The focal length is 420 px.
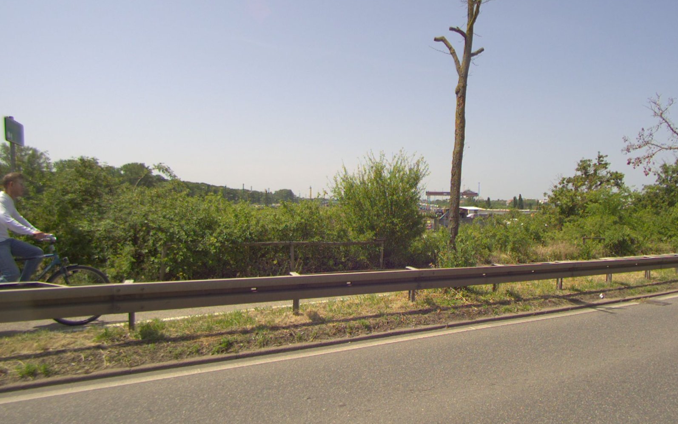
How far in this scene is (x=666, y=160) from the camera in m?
32.4

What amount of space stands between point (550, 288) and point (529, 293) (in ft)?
3.51

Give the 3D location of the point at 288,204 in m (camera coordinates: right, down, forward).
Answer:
(-1.14, -0.15, 9.65)

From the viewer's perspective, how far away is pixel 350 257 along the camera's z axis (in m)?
9.82

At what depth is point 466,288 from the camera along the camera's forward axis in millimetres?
7557

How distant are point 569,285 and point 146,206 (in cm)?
864

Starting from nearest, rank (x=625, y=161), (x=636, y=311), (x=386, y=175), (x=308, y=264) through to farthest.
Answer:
(x=636, y=311) < (x=308, y=264) < (x=386, y=175) < (x=625, y=161)

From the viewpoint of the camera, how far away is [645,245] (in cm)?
1949

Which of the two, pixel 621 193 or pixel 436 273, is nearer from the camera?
pixel 436 273

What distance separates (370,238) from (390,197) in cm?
117

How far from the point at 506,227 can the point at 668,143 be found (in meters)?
7.20

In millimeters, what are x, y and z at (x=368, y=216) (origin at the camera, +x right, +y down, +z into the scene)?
(733, 115, 10297)

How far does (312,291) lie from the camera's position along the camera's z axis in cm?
550

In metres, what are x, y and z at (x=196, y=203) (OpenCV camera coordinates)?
(-2.80, -0.17, 8.46)

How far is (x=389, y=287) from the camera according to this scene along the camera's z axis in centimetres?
608

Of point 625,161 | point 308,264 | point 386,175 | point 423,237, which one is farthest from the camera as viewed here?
point 625,161

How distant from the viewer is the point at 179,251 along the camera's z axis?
7.70 m

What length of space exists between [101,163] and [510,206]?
13796 millimetres

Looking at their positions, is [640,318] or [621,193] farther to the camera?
[621,193]

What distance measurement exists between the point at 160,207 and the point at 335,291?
422 centimetres

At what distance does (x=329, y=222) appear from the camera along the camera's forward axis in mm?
11771

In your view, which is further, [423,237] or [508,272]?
[423,237]

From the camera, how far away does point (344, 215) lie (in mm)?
10356
